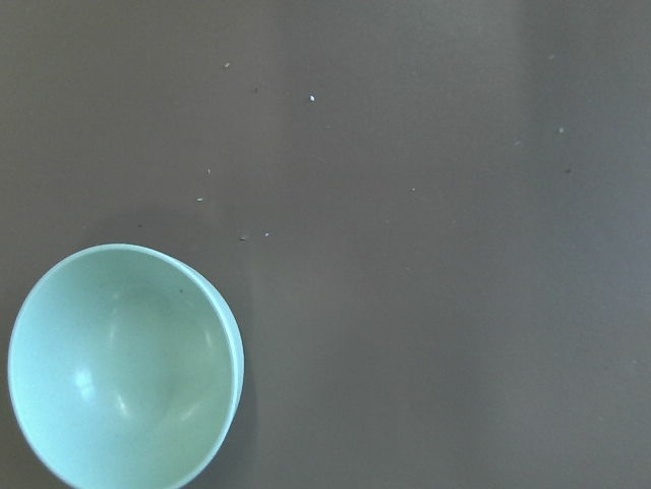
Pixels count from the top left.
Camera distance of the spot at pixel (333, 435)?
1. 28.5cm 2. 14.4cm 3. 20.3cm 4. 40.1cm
1.
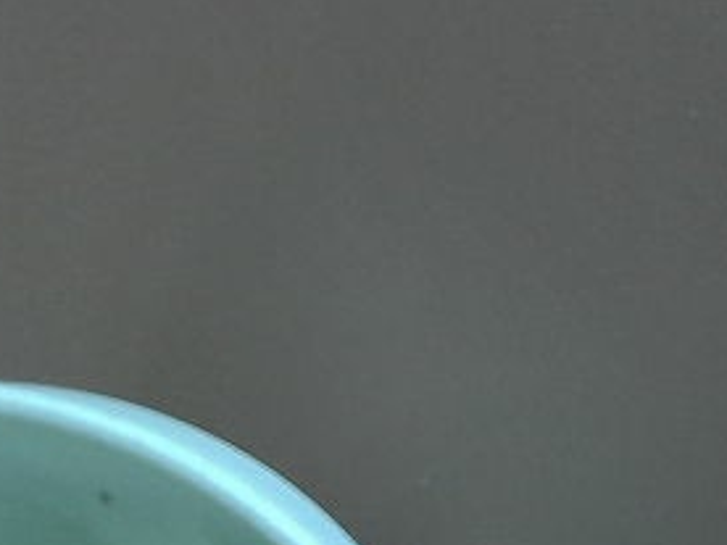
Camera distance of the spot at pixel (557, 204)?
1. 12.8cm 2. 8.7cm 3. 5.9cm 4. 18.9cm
4.
